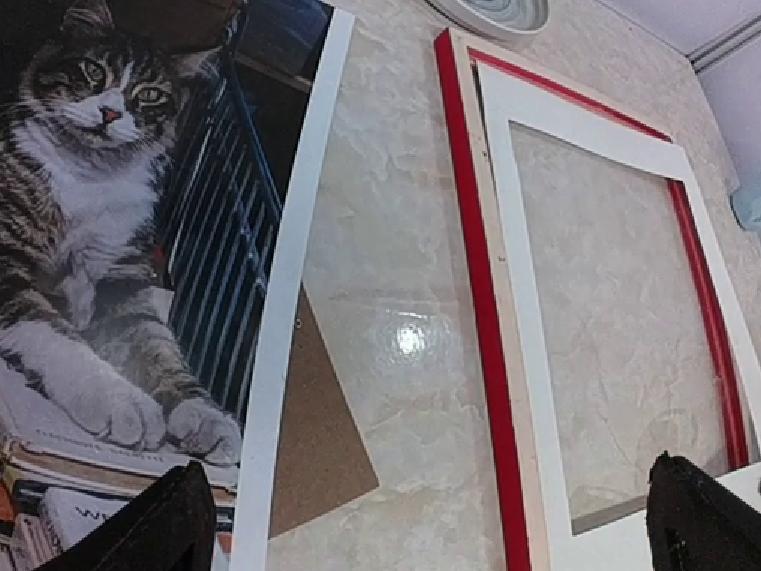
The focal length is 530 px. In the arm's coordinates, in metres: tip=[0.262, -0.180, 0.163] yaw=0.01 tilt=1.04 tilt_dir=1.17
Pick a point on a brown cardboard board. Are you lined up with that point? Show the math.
Brown cardboard board: at (324, 471)
Going straight down, the gripper lands at: (235, 481)
Error right in the picture ≈ 0.043 m
Error up in the picture ≈ 0.007 m
Picture right, in the arm's axes = (cos(yaw), sin(yaw)) = (cos(0.01), sin(0.01)) = (1.000, 0.010)
Picture up, in the arm's axes = (-sin(yaw), cos(yaw)) = (-0.010, 1.000)
Move = error right · picture right + error up · picture up = 0.043 · (1.000, 0.010) + 0.007 · (-0.010, 1.000) = (0.043, 0.007) m
Target = tip + move = (0.262, -0.180) + (0.043, 0.007) = (0.305, -0.173) m
Length of the move = √(0.043² + 0.007²) = 0.044 m
Lined up (within 0.02 m)? 0.044 ≥ 0.02, so no
